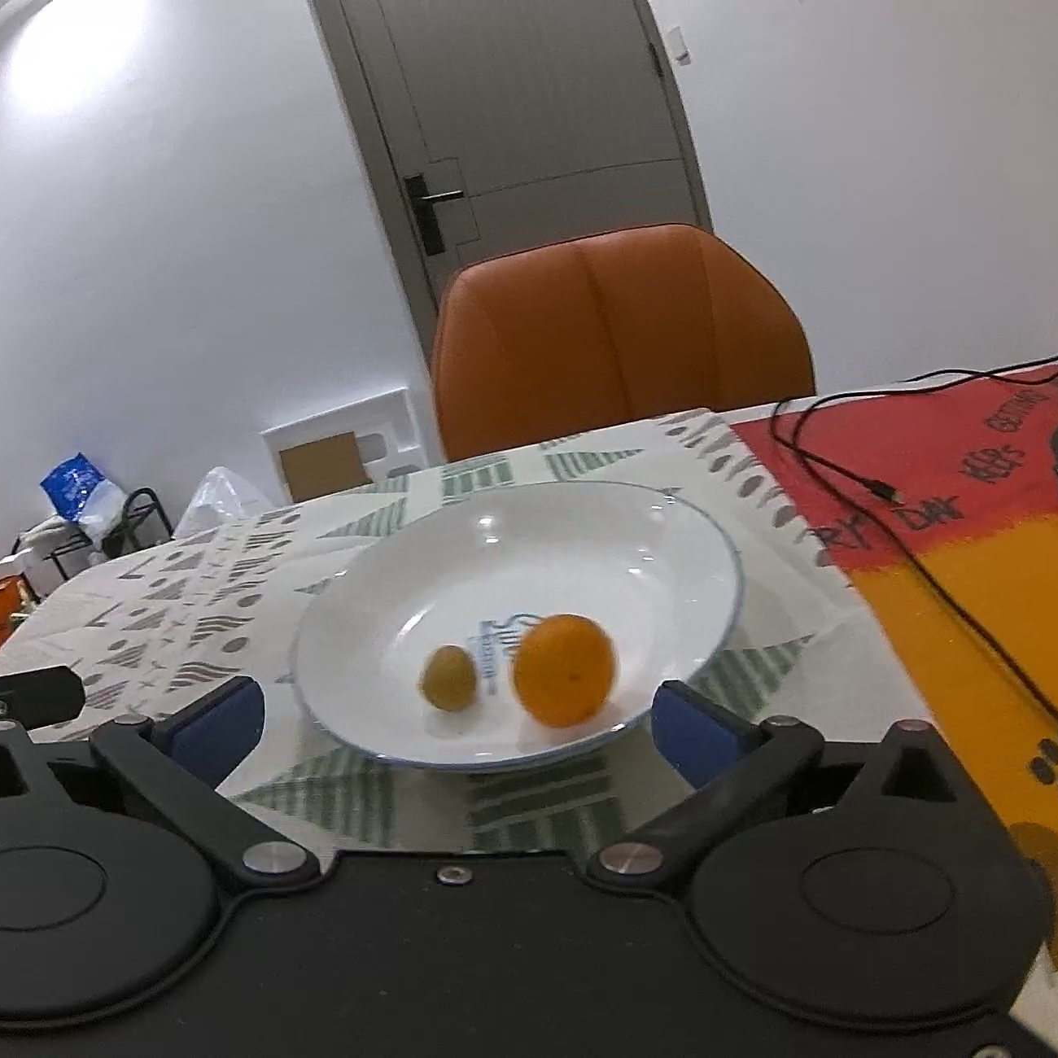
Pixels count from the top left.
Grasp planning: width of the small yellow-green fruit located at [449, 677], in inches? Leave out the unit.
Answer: 0.9
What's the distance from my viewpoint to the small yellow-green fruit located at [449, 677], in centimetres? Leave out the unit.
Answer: 24.9
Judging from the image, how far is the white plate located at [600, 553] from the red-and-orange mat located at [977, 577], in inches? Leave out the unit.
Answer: 8.3
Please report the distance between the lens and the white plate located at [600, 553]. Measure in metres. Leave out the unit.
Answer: 0.317
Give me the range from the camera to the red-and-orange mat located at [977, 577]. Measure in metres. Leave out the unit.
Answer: 0.224
